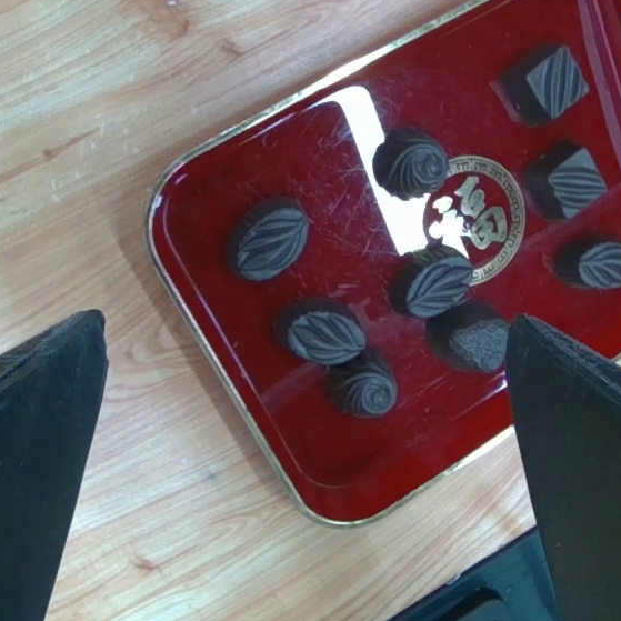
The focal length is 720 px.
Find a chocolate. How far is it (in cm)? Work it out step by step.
Location: (266, 241)
Endpoints: (236, 272), (300, 208)
Apparent size = √((300 - 236)² + (272 - 208)²) = 91 px
Real size ≈ 3.4 cm
Depth = focal length × real size / apparent size = 720 × 3.4 / 91 = 26.9 cm
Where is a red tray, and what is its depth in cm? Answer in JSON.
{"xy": [591, 2], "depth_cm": 30.4}
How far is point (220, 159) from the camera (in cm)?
27.2
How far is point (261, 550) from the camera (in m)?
0.306
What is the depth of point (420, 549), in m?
0.327
